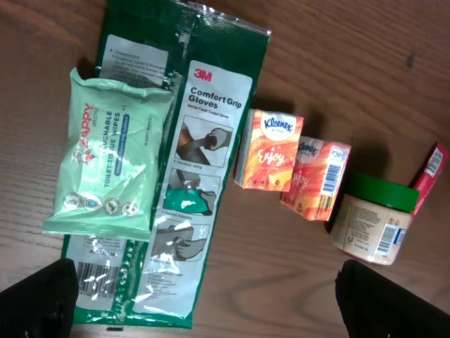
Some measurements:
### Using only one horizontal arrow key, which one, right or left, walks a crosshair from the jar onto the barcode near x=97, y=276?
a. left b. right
a.

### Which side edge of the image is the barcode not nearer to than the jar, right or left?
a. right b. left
a.

